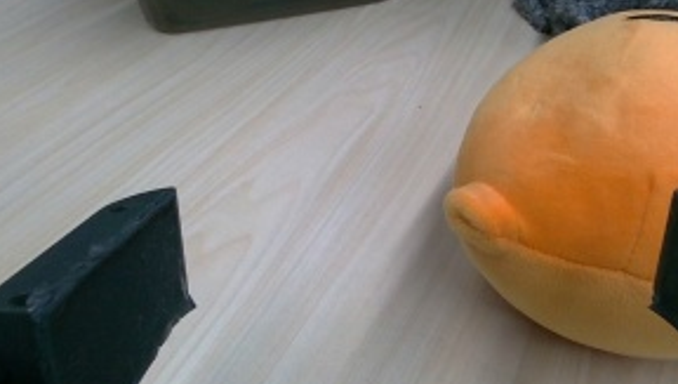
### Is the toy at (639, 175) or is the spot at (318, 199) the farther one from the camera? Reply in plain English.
The spot at (318, 199) is the farther one.

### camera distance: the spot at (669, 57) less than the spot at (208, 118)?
Yes

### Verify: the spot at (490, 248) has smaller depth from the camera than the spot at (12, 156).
Yes

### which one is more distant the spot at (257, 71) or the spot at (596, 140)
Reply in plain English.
That would be the spot at (257, 71).

